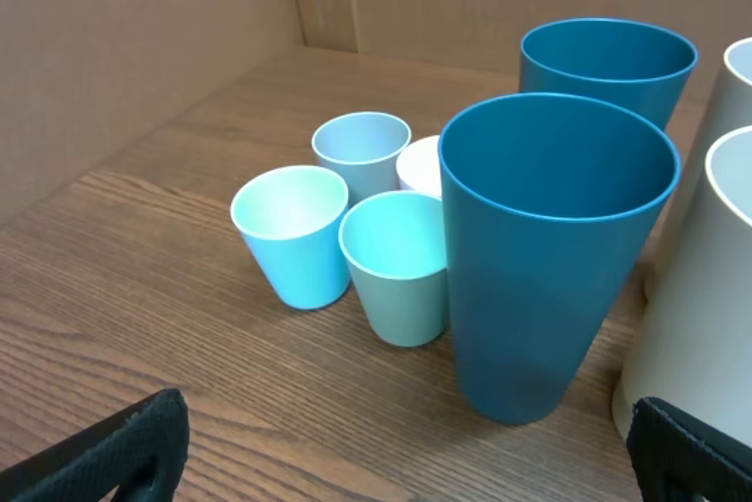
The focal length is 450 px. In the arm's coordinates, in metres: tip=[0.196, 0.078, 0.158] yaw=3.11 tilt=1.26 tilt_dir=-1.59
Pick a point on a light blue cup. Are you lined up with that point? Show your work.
Light blue cup: at (291, 202)
Where the gripper would land if lowered straight down: below the picture
Error right in the picture ≈ -0.093 m
Error up in the picture ≈ 0.218 m
Picture right, in the arm's axes = (cos(yaw), sin(yaw)) = (cos(3.11), sin(3.11)) = (-1.000, 0.032)
Picture up, in the arm's axes = (-sin(yaw), cos(yaw)) = (-0.032, -1.000)
Move = error right * picture right + error up * picture up = -0.093 * (-1.000, 0.032) + 0.218 * (-0.032, -1.000) = (0.086, -0.221) m
New position = tip + move = (0.196, 0.078) + (0.086, -0.221) = (0.282, -0.143) m
Distance to move = sqrt(0.086^2 + (-0.221)^2) = 0.237 m
Lined up (within 0.02 m)? 0.237 >= 0.02, so no
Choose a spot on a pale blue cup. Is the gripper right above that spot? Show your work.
Pale blue cup: at (359, 141)
Where the gripper would land if lowered straight down: below the picture
Error right in the picture ≈ -0.049 m
Error up in the picture ≈ 0.298 m
Picture right, in the arm's axes = (cos(yaw), sin(yaw)) = (cos(3.11), sin(3.11)) = (-1.000, 0.032)
Picture up, in the arm's axes = (-sin(yaw), cos(yaw)) = (-0.032, -1.000)
Move = error right * picture right + error up * picture up = -0.049 * (-1.000, 0.032) + 0.298 * (-0.032, -1.000) = (0.039, -0.300) m
New position = tip + move = (0.196, 0.078) + (0.039, -0.300) = (0.235, -0.222) m
Distance to move = sqrt(0.039^2 + (-0.300)^2) = 0.303 m
Lined up (within 0.02 m)? 0.303 >= 0.02, so no
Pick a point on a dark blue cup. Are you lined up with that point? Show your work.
Dark blue cup: at (560, 166)
Where the gripper would land if lowered straight down: below the picture
Error right in the picture ≈ 0.071 m
Error up in the picture ≈ 0.145 m
Picture right, in the arm's axes = (cos(yaw), sin(yaw)) = (cos(3.11), sin(3.11)) = (-1.000, 0.032)
Picture up, in the arm's axes = (-sin(yaw), cos(yaw)) = (-0.032, -1.000)
Move = error right * picture right + error up * picture up = 0.071 * (-1.000, 0.032) + 0.145 * (-0.032, -1.000) = (-0.076, -0.143) m
New position = tip + move = (0.196, 0.078) + (-0.076, -0.143) = (0.120, -0.065) m
Distance to move = sqrt((-0.076)^2 + (-0.143)^2) = 0.162 m
Lined up (within 0.02 m)? 0.162 >= 0.02, so no
